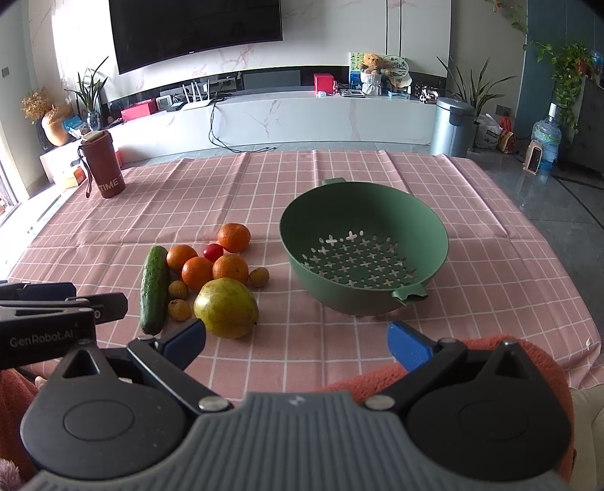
Give me the depth of the green colander at <364, 247>. Use inches.
15.8 in

Who's closer to the camera, the surface at <347, 340> or the surface at <134, 464>?
the surface at <134, 464>

please estimate depth for the surface at <314, 102>
Use inches.
62.1 in

Estimate how far from the lens the surface at <276, 455> is. Use inches.
1.6 in

